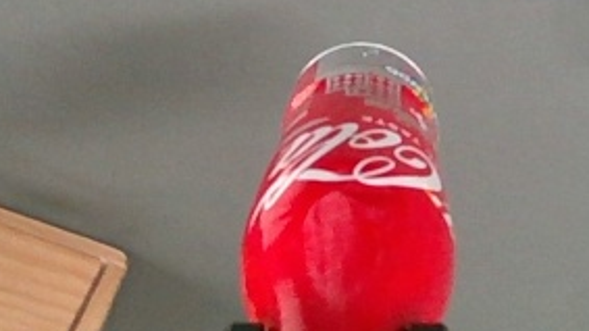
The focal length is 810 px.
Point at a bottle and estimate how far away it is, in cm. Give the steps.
Position in the image: (350, 240)
Edge pixels: (250, 317), (439, 319)
Size in the image = sqrt((439 - 250)^2 + (319 - 317)^2) = 189 px
True size: about 3.9 cm
Depth = focal length * true size / size in the image = 810 * 3.9 / 189 = 16.7 cm
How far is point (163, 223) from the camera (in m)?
0.61
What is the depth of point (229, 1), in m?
0.54
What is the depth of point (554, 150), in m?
0.59
